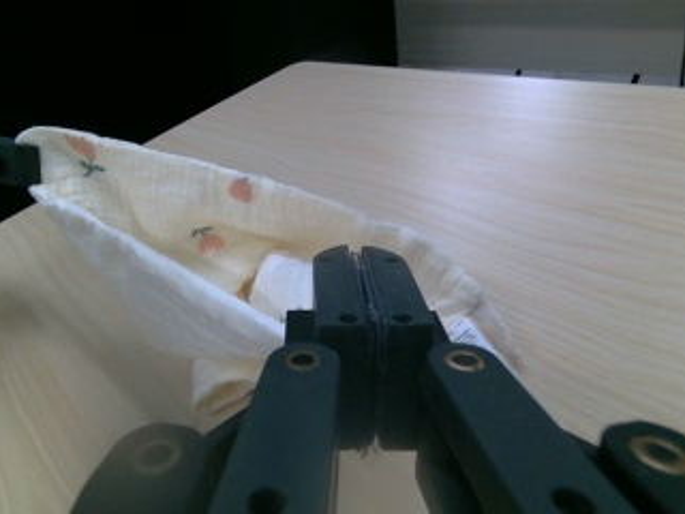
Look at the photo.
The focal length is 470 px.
pixel (570, 28) or the cloth @ (183, 234) nearer camera: the cloth @ (183, 234)
pixel (658, 378) or pixel (1, 395) nearer camera: pixel (658, 378)
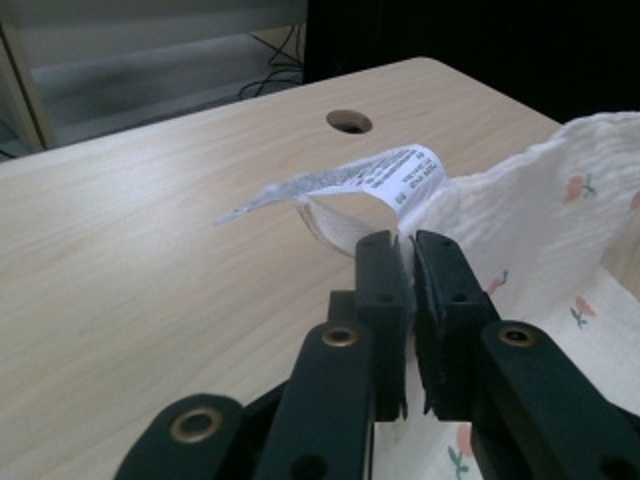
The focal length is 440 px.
the white fruit-print muslin cloth @ (557, 227) or the pale wooden bench @ (109, 261) nearer camera: the white fruit-print muslin cloth
pixel (297, 327) or the care label @ (379, 179) nearer camera: the care label @ (379, 179)
